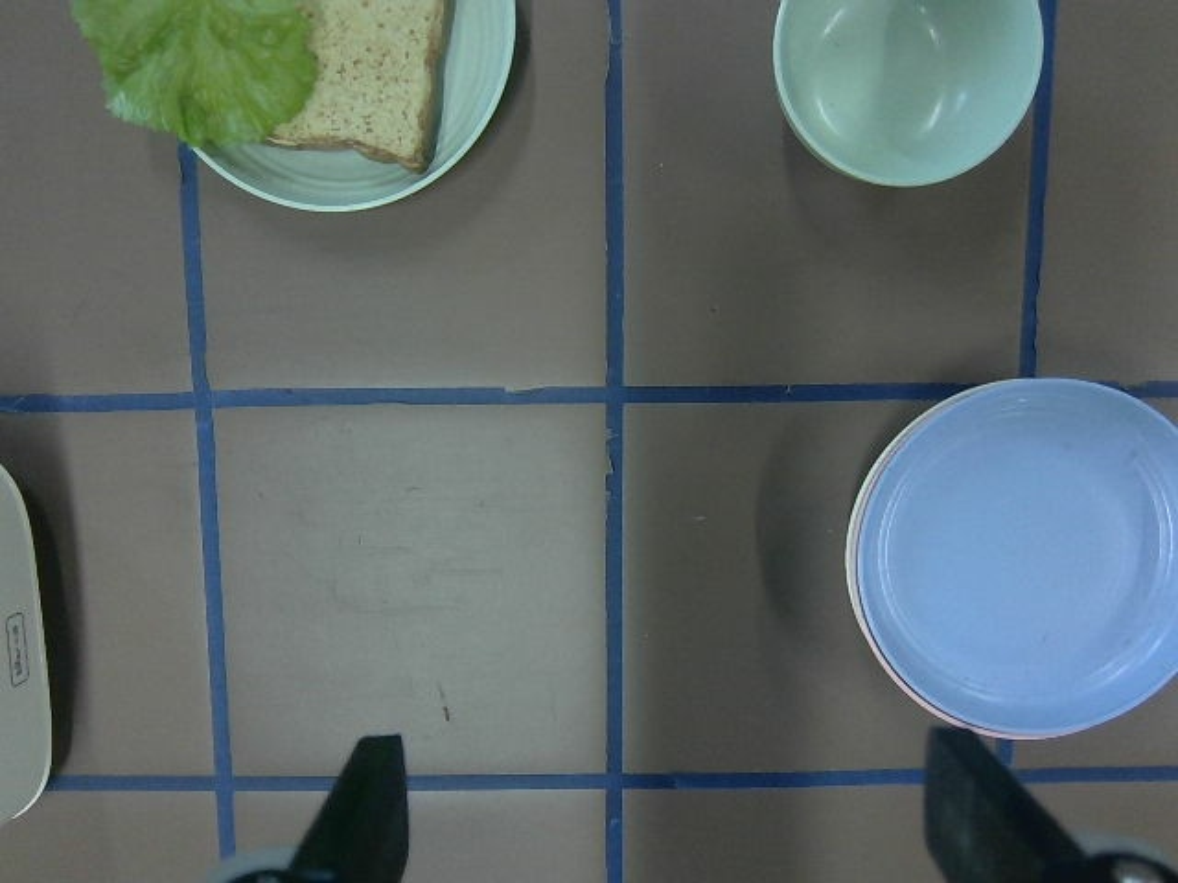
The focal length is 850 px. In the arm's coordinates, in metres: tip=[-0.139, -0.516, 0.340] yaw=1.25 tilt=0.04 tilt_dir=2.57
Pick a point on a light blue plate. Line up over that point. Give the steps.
Light blue plate: pixel (1013, 541)
Spot straight below the gripper: (613, 499)
Error right in the picture ≈ 0.235 m
Error up in the picture ≈ -0.028 m
Picture right, in the arm's axes = (cos(yaw), sin(yaw)) = (cos(1.25), sin(1.25)) = (0.315, 0.949)
Picture up, in the arm's axes = (-sin(yaw), cos(yaw)) = (-0.949, 0.315)
Move = error right × picture right + error up × picture up = 0.235 × (0.315, 0.949) + (-0.028) × (-0.949, 0.315) = (0.101, 0.214) m
Target = tip + move = (-0.139, -0.516) + (0.101, 0.214) = (-0.038, -0.302) m
Length of the move = √(0.101² + 0.214²) = 0.237 m
Lined up to begin with (within 0.02 m)? 0.237 ≥ 0.02, so no
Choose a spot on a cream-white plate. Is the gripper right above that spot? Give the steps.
Cream-white plate: pixel (300, 179)
Spot straight below the gripper: (613, 499)
Error right in the picture ≈ -0.171 m
Error up in the picture ≈ 0.185 m
Picture right, in the arm's axes = (cos(yaw), sin(yaw)) = (cos(1.25), sin(1.25)) = (0.315, 0.949)
Picture up, in the arm's axes = (-sin(yaw), cos(yaw)) = (-0.949, 0.315)
Move = error right × picture right + error up × picture up = -0.171 × (0.315, 0.949) + 0.185 × (-0.949, 0.315) = (-0.229, -0.104) m
Target = tip + move = (-0.139, -0.516) + (-0.229, -0.104) = (-0.368, -0.620) m
Length of the move = √((-0.229)² + (-0.104)²) = 0.252 m
Lined up (within 0.02 m)? 0.252 ≥ 0.02, so no
